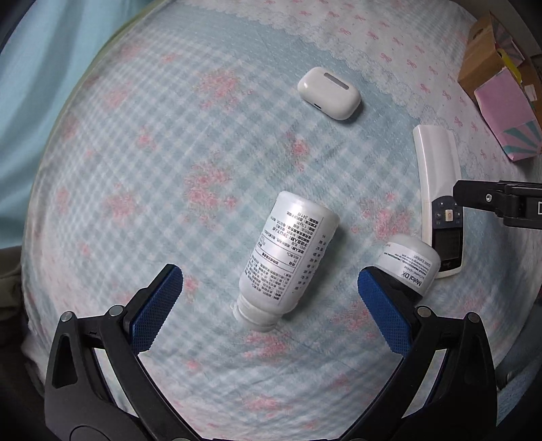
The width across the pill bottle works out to 1.8 inches.
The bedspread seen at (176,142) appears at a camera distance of 7.4 inches.
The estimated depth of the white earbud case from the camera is 6.5 inches.
